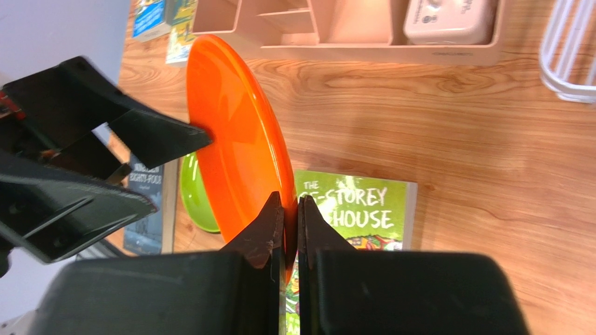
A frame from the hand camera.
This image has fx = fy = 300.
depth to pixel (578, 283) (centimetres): 21.8
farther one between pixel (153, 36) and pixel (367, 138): pixel (153, 36)
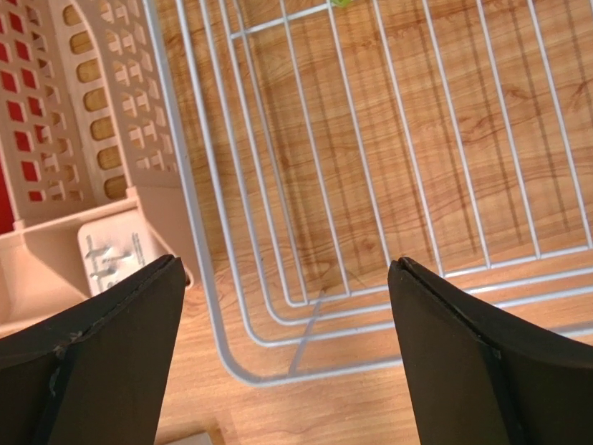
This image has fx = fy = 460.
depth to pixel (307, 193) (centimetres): 33.5
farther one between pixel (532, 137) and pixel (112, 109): pixel (532, 137)
